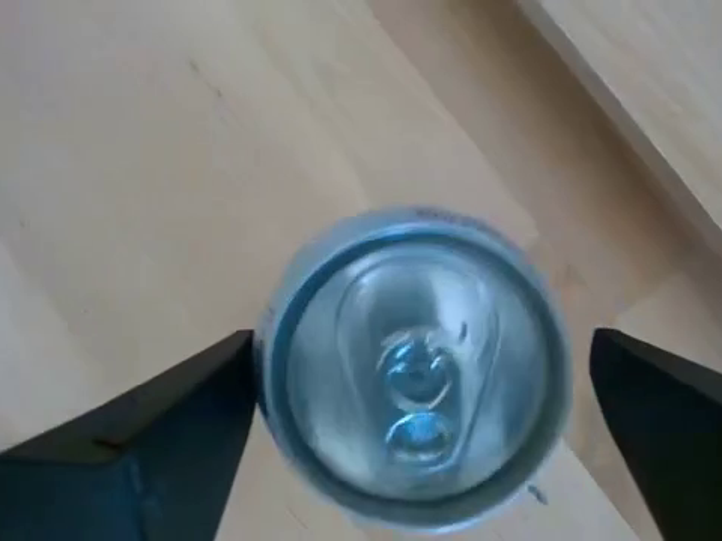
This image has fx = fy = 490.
Which way and how far, horizontally and vertically, to line the fingers up with the can? Answer in mm.
=> 4mm left; 8mm up
What's the depth to the can?
a. 174mm
b. 97mm
=> b
